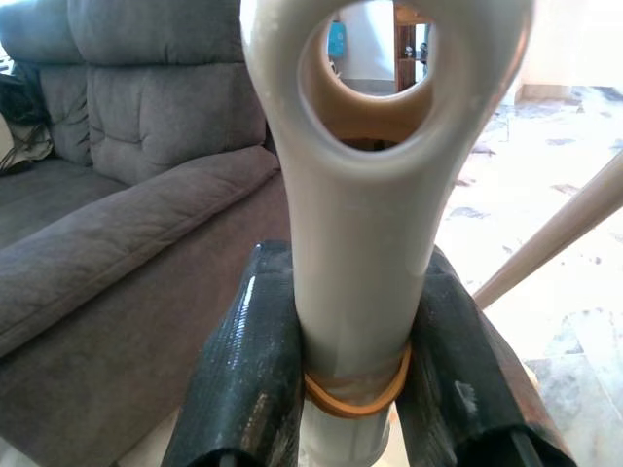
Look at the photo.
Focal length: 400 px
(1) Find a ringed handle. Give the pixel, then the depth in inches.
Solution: x=375, y=195, 2.6 inches
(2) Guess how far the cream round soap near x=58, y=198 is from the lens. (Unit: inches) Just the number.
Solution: No cream round soap in this image
